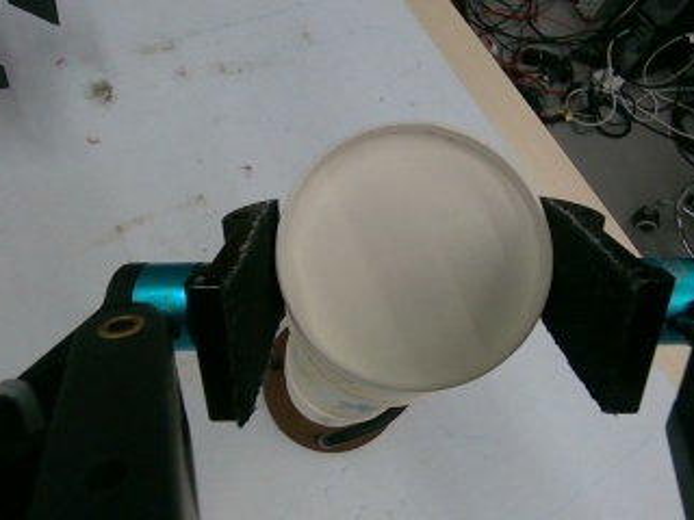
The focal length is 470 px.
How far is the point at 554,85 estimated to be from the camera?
138.2 centimetres

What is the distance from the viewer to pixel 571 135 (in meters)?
1.318

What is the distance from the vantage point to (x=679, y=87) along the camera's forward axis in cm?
140.7

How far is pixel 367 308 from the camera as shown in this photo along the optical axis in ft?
0.307

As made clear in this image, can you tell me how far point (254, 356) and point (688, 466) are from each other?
0.239 feet

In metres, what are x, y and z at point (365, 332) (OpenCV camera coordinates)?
(0.004, 0.014, 0.092)

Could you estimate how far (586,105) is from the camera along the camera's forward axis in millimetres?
1356

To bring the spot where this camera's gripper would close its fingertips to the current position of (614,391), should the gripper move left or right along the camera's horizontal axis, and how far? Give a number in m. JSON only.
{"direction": "right", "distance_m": 0.032}

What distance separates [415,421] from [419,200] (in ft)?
0.975

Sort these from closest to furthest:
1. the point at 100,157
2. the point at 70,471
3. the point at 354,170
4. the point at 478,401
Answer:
the point at 70,471
the point at 354,170
the point at 478,401
the point at 100,157

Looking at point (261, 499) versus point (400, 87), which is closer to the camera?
point (261, 499)

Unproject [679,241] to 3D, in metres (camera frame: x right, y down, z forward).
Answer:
(0.863, -0.048, 1.171)

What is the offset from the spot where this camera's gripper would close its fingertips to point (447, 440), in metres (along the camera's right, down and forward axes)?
(0.063, 0.132, 0.245)

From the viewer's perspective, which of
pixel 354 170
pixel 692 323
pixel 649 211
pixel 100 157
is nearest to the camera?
pixel 692 323

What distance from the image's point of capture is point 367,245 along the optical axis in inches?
3.79

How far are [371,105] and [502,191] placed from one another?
401 mm

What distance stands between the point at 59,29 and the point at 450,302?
1.753 feet

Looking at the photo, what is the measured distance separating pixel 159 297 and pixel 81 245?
1.169 ft

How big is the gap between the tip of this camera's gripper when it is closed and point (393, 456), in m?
0.276

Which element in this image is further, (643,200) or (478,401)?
(643,200)

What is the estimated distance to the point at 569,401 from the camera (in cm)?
37.6

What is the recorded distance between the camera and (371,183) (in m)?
0.098

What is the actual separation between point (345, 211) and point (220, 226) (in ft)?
1.074

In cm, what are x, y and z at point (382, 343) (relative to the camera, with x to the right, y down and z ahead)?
(0.7, 1.6, 9.2)

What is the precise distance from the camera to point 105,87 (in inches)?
17.66

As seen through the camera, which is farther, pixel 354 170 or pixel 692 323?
pixel 354 170

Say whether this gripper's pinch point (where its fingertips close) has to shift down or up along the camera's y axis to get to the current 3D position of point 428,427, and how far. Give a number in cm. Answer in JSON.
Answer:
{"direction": "down", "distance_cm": 12.3}
